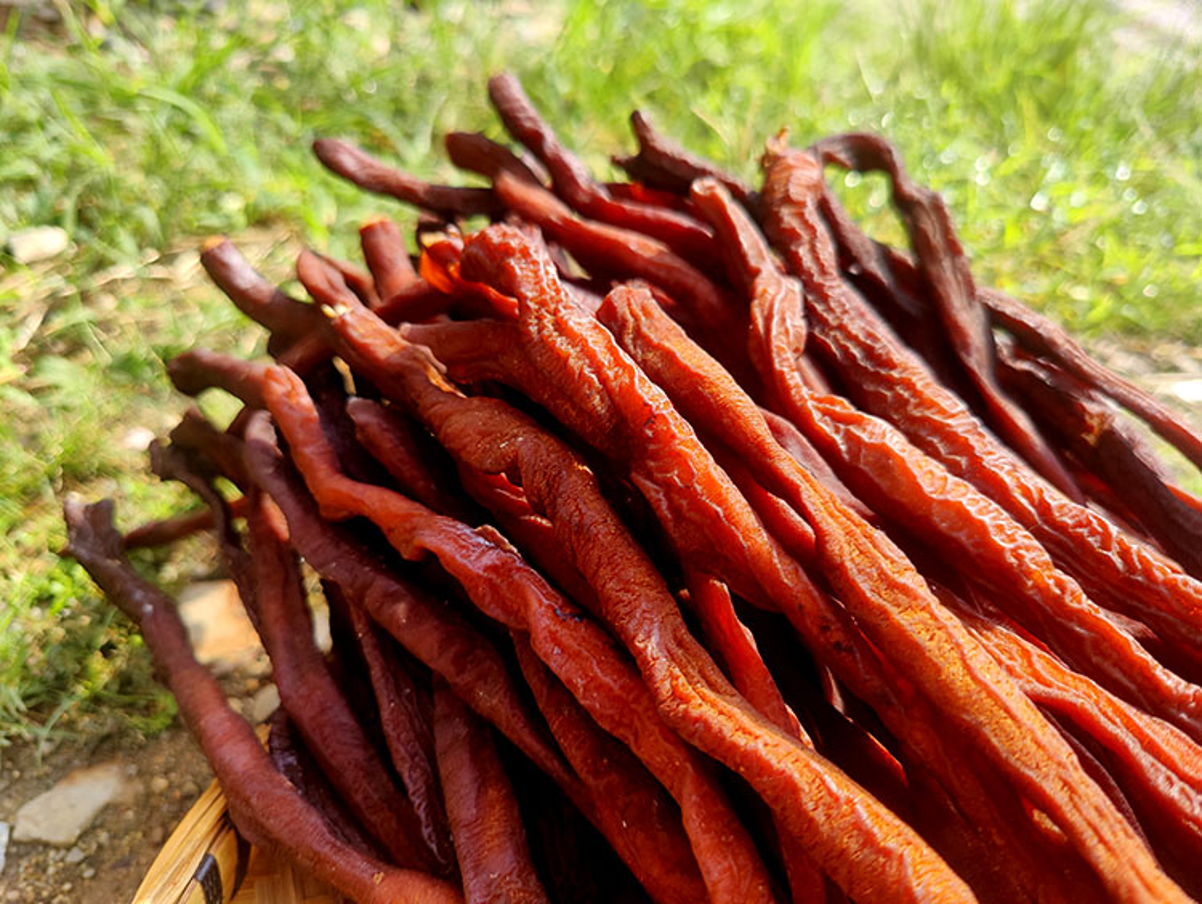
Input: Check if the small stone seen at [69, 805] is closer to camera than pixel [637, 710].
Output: No.
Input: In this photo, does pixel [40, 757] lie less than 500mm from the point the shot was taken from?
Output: No.
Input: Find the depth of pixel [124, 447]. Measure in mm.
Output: 947mm from the camera.
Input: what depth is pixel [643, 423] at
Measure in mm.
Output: 599mm or so.
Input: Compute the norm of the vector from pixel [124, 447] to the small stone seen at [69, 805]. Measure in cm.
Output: My estimate is 25.5cm.
